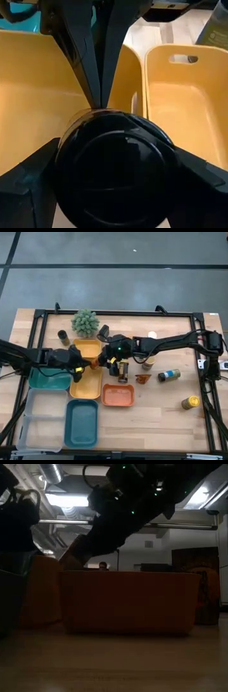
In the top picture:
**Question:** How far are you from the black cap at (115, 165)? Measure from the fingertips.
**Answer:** I estimate 0.034 metres.

